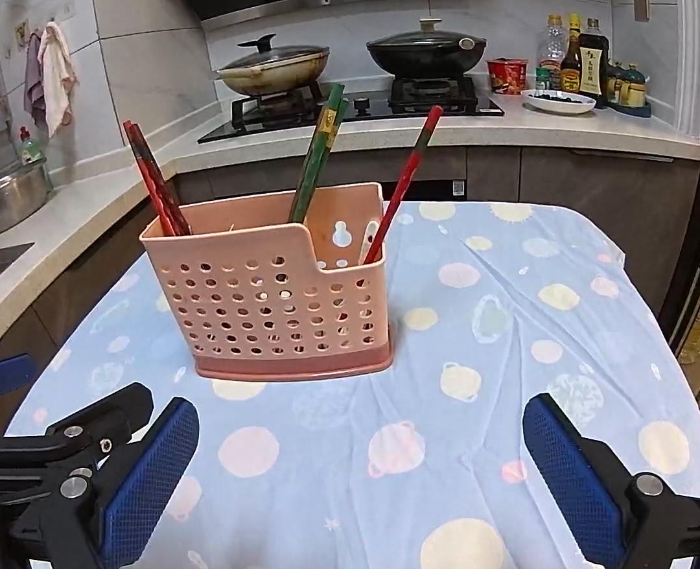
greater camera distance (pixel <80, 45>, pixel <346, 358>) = pixel <80, 45>
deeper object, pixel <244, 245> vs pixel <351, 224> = pixel <351, 224>
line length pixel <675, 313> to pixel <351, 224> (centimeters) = 115.8
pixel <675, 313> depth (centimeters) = 92.2
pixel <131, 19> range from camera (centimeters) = 78.9
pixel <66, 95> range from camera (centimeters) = 75.9
